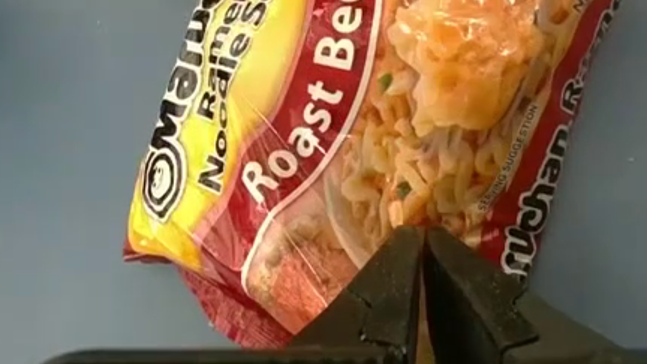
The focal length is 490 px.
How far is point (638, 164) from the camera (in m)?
0.111
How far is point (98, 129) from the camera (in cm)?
17.6
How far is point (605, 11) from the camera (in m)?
0.101
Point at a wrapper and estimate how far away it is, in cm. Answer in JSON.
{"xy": [405, 11], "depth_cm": 9.8}
